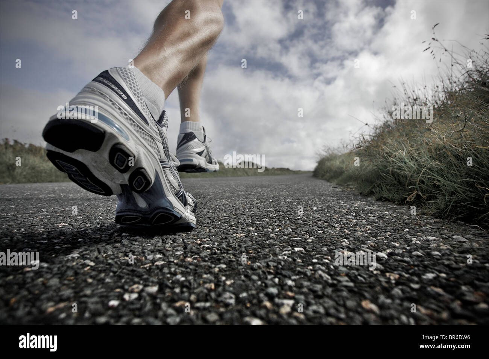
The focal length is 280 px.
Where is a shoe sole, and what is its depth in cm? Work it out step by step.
Location: (111, 170)
Edge pixels: (48, 122), (190, 229)
Span in pixels = √((190 − 48)² + (229 − 122)²) = 178 px
True span ≈ 23.0 cm
Distance = focal length × true span ÷ span in pixels = 280 × 23.0 ÷ 178 = 36.2 cm
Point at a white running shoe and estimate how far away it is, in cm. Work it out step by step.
Location: (120, 152)
Edge pixels: (78, 94), (182, 229)
Span in pixels = √((182 − 78)² + (229 − 94)²) = 170 px
True span ≈ 22.9 cm
Distance = focal length × true span ÷ span in pixels = 280 × 22.9 ÷ 170 = 37.7 cm
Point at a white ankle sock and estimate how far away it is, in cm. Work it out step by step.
Location: (151, 94)
Edge pixels: (137, 67), (160, 114)
Span in pixels = √((160 − 137)² + (114 − 67)²) = 52 px
True span ≈ 7.8 cm
Distance = focal length × true span ÷ span in pixels = 280 × 7.8 ÷ 52 = 42.0 cm
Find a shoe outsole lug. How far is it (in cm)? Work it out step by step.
Location: (78, 173)
Edge pixels: (47, 151), (111, 195)
Span in pixels = √((111 − 47)² + (195 − 151)²) = 78 px
True span ≈ 10.2 cm
Distance = focal length × true span ÷ span in pixels = 280 × 10.2 ÷ 78 = 36.6 cm
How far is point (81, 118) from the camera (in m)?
0.326
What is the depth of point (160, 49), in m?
0.427
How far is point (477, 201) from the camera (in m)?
0.531
